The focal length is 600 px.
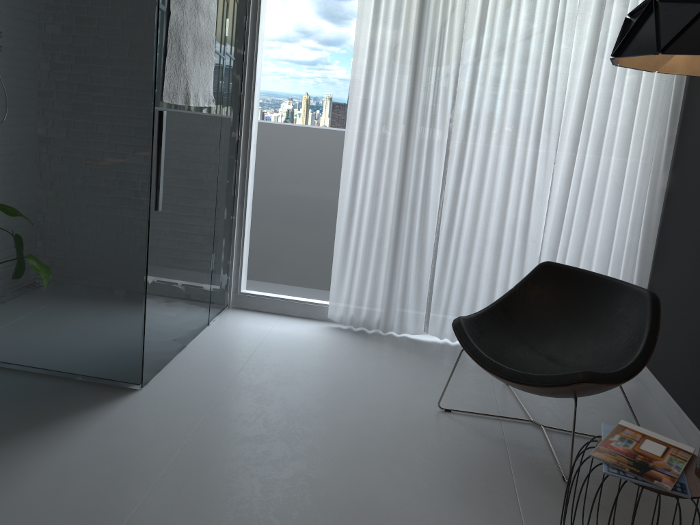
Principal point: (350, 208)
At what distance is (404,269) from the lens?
3.67m

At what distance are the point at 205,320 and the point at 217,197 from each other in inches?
28.7

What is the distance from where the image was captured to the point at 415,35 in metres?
3.44

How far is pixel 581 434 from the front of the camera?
2.75 metres

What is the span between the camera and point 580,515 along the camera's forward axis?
2.19 meters

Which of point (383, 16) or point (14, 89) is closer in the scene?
point (14, 89)

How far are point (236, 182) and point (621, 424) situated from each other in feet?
8.41

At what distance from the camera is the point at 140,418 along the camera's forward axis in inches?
99.8

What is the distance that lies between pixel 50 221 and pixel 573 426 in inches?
93.6

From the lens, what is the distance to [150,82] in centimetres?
254

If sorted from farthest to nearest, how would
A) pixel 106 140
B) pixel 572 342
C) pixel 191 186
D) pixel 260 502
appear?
pixel 191 186 > pixel 572 342 > pixel 106 140 > pixel 260 502

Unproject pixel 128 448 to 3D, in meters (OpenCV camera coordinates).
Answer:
(-0.85, 0.92, 2.31)

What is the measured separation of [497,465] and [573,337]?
771mm

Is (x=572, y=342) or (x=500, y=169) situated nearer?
(x=572, y=342)

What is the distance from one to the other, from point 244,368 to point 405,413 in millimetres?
855

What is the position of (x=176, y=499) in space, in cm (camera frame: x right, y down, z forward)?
(-59, 99, 206)

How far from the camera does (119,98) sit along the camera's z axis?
2.57 metres

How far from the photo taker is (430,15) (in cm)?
346

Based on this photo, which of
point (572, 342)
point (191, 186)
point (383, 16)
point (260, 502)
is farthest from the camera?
point (383, 16)

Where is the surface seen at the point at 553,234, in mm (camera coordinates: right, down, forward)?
(1188, 149, 3527)

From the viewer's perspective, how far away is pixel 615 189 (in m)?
3.42

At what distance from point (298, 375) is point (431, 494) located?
1.04 metres

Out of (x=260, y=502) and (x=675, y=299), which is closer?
(x=260, y=502)
